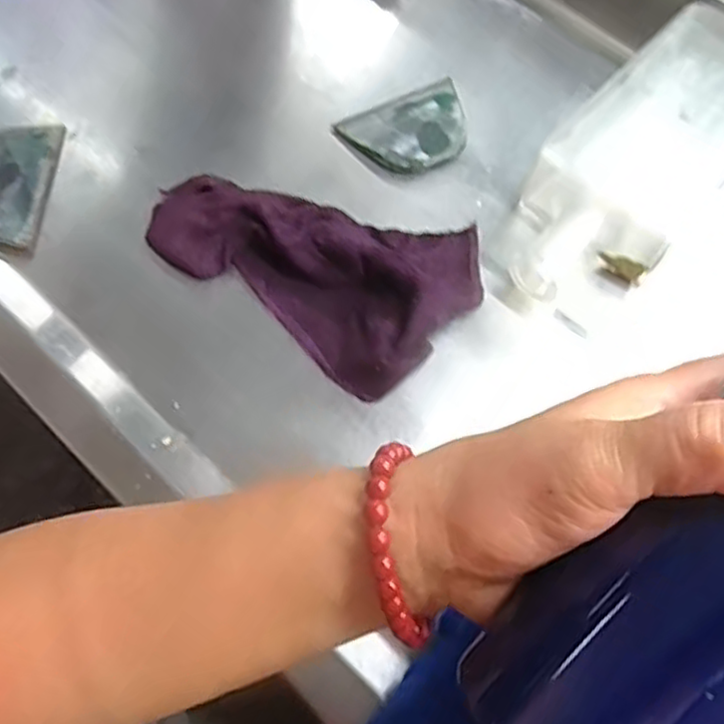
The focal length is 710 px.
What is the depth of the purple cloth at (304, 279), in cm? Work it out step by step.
Edges: (145, 237), (481, 303)
Physical size: about 19.3 cm
Size in the image = sqrt((481 - 145)^2 + (303 - 237)^2) = 342 px
Depth = focal length * physical size / size in the image = 710 * 19.3 / 342 = 40.1 cm
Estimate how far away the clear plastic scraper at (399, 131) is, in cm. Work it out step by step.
Edges: (334, 133), (454, 85)
Physical size: about 8.2 cm
Size in the image = sqrt((454 - 334)^2 + (133 - 85)^2) = 129 px
Depth = focal length * physical size / size in the image = 710 * 8.2 / 129 = 45.1 cm
